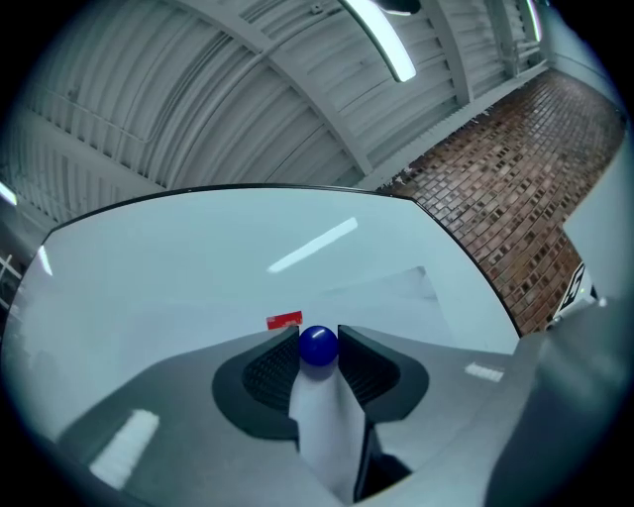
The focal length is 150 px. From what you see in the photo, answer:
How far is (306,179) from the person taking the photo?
1165mm

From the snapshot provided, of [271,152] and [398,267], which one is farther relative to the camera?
[271,152]

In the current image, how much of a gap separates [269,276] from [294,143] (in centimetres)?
118.3

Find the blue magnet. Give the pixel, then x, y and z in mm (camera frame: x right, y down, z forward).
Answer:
(319, 346), at (1, 68, 98)

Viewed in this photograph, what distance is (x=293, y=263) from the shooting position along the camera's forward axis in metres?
0.192

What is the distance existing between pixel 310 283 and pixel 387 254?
0.468 feet

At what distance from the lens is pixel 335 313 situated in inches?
6.06

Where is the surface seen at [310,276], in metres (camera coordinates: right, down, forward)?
(-0.009, 0.030, 0.183)

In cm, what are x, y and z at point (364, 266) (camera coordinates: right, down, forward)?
(6.6, 2.0, 20.8)

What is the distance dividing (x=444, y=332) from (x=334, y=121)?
1340 mm

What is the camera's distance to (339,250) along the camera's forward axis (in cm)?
22.4

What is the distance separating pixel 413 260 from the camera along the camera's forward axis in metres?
0.237

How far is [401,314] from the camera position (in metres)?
0.163

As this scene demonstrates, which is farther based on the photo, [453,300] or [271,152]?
[271,152]

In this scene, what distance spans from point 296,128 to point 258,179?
1.611 ft

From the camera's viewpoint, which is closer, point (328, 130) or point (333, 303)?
point (333, 303)

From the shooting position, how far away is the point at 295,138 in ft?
3.133

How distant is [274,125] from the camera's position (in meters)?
0.863
